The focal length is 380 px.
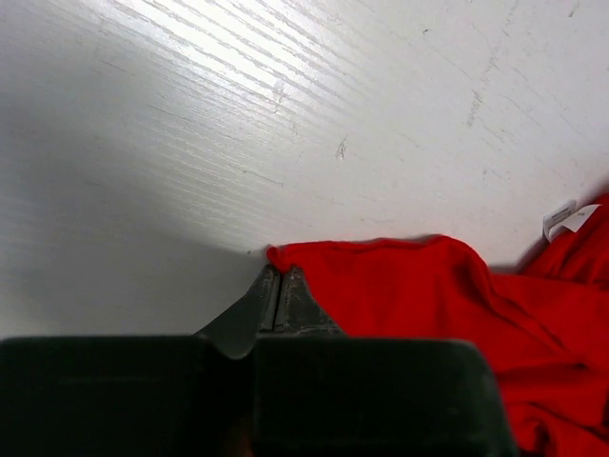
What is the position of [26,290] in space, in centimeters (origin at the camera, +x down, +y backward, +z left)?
(1.9, -11.9, 8.7)

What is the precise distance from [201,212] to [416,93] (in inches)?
3.72

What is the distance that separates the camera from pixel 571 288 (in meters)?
0.201

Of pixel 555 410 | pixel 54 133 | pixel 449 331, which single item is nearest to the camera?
pixel 54 133

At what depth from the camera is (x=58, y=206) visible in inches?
4.45

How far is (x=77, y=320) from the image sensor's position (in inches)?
5.09

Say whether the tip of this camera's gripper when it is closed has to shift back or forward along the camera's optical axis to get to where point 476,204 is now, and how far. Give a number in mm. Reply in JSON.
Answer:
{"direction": "forward", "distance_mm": 33}

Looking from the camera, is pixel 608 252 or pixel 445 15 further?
pixel 608 252

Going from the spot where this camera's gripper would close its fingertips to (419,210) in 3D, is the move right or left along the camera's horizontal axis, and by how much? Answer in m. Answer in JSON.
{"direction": "right", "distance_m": 0.061}

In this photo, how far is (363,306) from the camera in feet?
0.562

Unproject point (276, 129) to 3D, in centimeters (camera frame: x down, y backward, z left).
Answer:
(-3.6, -13.0, 0.7)

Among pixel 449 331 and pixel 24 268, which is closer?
pixel 24 268

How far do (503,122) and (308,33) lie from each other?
10.3 centimetres

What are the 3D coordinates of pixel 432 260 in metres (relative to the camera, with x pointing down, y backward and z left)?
(0.013, -0.177, -0.064)

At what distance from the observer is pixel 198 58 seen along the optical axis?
0.368 feet

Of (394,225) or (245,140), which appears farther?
(394,225)

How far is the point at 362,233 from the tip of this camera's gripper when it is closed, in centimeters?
3.9

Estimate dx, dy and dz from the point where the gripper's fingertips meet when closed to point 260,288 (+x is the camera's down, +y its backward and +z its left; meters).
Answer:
(0.000, 0.034, 0.006)

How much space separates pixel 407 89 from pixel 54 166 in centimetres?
12.5

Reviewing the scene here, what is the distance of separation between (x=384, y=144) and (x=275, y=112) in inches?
1.89

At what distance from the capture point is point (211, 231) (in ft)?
0.445

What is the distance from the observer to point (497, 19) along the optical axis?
14.7 centimetres

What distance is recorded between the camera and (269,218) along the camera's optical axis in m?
0.142

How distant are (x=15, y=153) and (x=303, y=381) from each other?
0.113m

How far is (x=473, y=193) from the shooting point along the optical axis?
7.05 inches

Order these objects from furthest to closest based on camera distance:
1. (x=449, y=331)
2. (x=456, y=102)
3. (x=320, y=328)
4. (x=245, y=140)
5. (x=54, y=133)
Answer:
1. (x=449, y=331)
2. (x=456, y=102)
3. (x=245, y=140)
4. (x=54, y=133)
5. (x=320, y=328)
